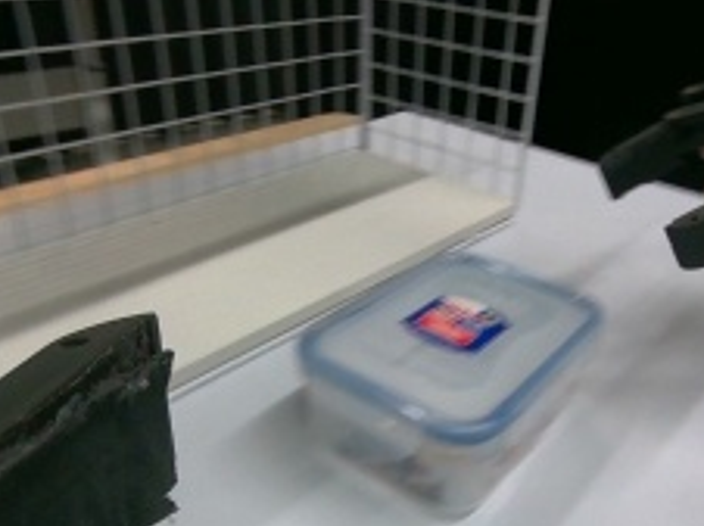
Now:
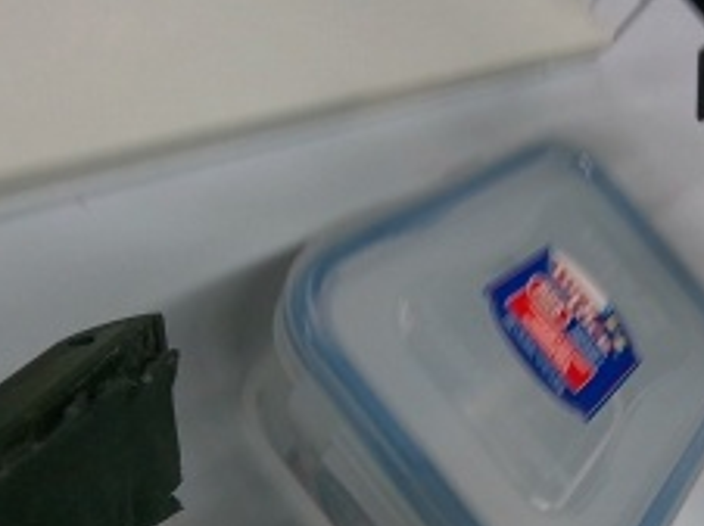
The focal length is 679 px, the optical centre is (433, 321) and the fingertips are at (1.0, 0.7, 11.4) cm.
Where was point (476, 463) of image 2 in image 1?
[408, 381]
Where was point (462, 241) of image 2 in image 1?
[387, 307]
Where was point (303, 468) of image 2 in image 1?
[347, 447]
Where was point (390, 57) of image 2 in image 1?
[360, 265]
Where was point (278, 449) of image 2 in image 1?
[335, 449]
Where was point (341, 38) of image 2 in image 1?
[328, 266]
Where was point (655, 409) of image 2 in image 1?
[526, 342]
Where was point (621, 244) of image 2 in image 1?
[493, 284]
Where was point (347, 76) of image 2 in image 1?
[335, 282]
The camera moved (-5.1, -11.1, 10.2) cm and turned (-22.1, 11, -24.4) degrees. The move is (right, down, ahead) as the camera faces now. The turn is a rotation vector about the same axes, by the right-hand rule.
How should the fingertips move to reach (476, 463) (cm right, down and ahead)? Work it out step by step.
Match in image 1: (408, 381)
Lens distortion: small
With the camera's turn undone = (408, 381) rotated by (22.1, -11, 24.4) degrees = (307, 71)
Parallax in y = 71 - 463 = -392 px
Pixels from centre = 71 - 321 = -250 px
Depth = (focal length × move down - pixels from centre × move ahead) / parallax = (679 × (-11.1) - (-250) × 10.2) / (-392) = (-7536.9 - (-2550)) / (-392) = -4986.9 / (-392) = 12.7 cm
Right of the camera = (x - centre x) × depth / focal length = (476 - 433) × 12.7 / 679 = 0.8 cm
Down from the camera = (y - centre y) × depth / focal length = (463 - 321) × 12.7 / 679 = 2.7 cm
Offset = (right, down, depth) - fingertips = (0.8, 2.7, 12.7) - (1.0, 0.7, 11.4) = (-0.2, 2.0, 1.3) cm
Between the fingers? no
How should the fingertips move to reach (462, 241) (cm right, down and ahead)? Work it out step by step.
Match in image 1: (387, 307)
Lens distortion: small
With the camera's turn undone = (387, 307) rotated by (22.1, -11, 24.4) degrees = (316, -20)
Parallax in y = -20 - 241 = -261 px
Pixels from centre = -20 - 321 = -341 px
Depth = (focal length × move down - pixels from centre × move ahead) / parallax = (679 × (-11.1) - (-341) × 10.2) / (-261) = (-7536.9 - (-3478.2)) / (-261) = -4058.7 / (-261) = 15.6 cm
Right of the camera = (x - centre x) × depth / focal length = (462 - 433) × 15.6 / 679 = 0.7 cm
Down from the camera = (y - centre y) × depth / focal length = (241 - 321) × 15.6 / 679 = -1.8 cm
Offset = (right, down, depth) - fingertips = (0.7, -1.8, 15.6) - (1.0, 0.7, 11.4) = (-0.3, -2.5, 4.2) cm
Between the fingers? no
